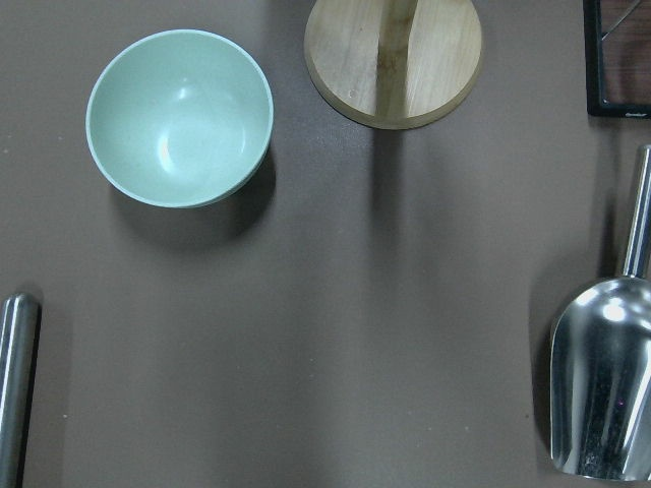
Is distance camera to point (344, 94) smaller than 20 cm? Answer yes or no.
no
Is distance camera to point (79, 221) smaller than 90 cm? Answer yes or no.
yes
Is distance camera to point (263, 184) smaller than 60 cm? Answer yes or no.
yes
